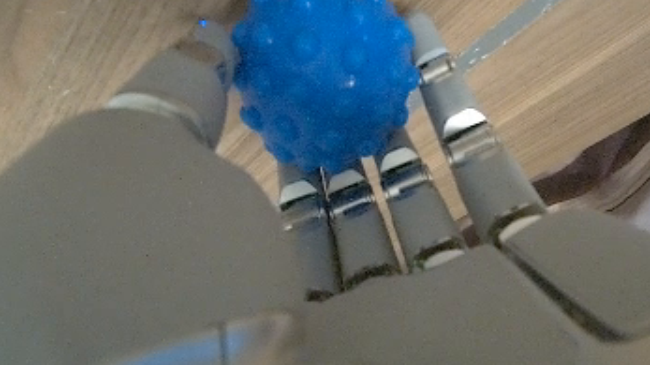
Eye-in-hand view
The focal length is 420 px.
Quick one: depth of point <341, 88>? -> Approximately 12.1 cm.
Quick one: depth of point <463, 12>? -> Approximately 18.1 cm.
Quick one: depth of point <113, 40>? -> Approximately 14.5 cm.
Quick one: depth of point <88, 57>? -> Approximately 14.8 cm.
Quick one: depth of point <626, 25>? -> Approximately 22.9 cm.
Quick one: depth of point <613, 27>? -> Approximately 22.7 cm.
